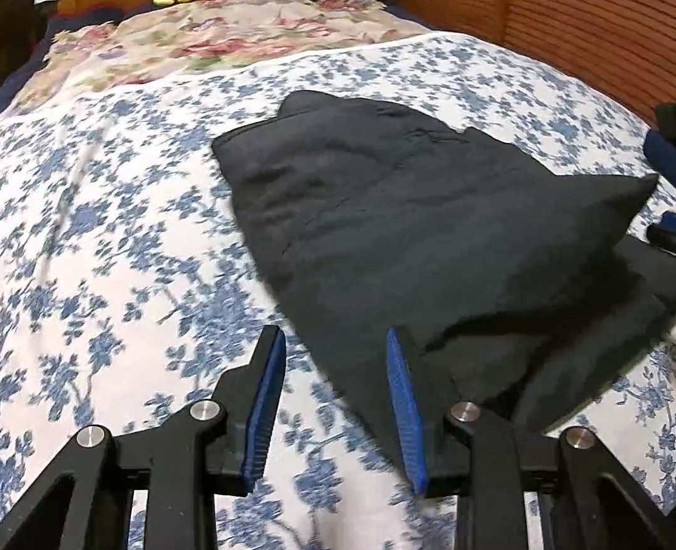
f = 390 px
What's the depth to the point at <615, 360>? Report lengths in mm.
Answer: 208
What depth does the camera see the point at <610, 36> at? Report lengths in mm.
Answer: 574
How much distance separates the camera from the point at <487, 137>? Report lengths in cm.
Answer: 42.5
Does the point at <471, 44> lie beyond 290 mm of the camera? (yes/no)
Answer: Yes
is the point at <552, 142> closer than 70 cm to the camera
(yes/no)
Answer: Yes
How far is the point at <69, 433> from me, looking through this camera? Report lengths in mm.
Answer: 177
